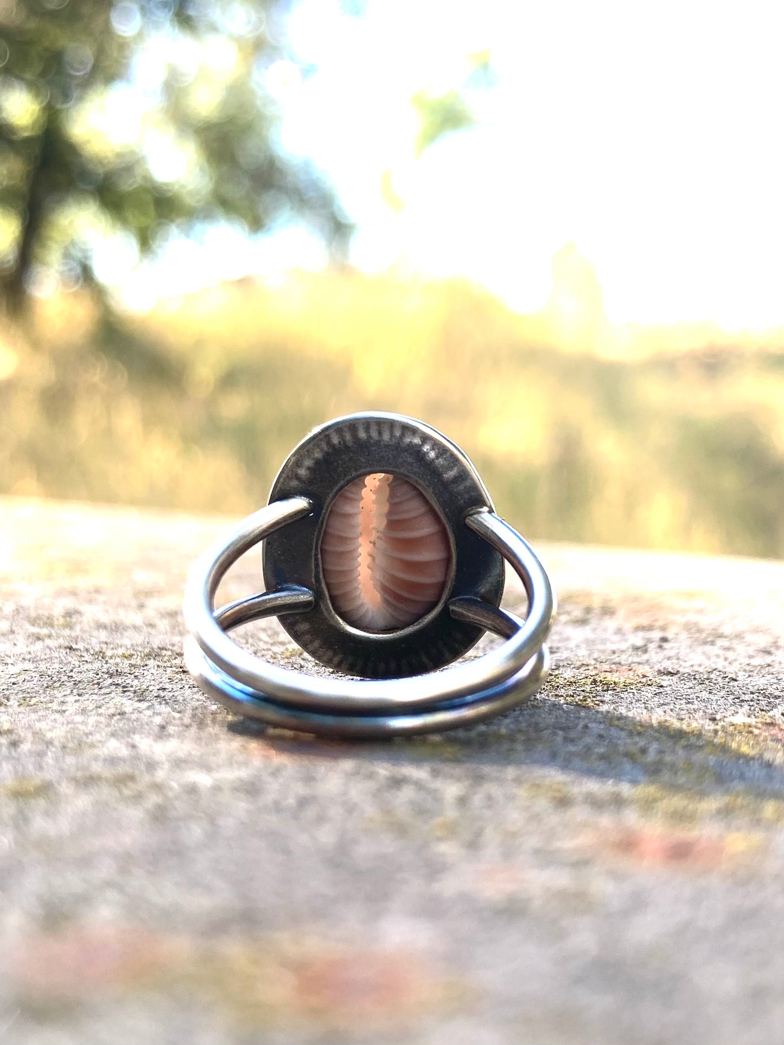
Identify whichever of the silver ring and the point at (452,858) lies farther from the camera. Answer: silver ring
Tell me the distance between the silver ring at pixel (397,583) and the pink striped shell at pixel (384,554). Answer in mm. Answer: 2
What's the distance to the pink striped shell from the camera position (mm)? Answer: 87
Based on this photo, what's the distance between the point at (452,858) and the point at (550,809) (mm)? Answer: 7
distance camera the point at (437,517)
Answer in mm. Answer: 86
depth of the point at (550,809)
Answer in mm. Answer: 71
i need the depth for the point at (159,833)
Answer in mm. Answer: 68
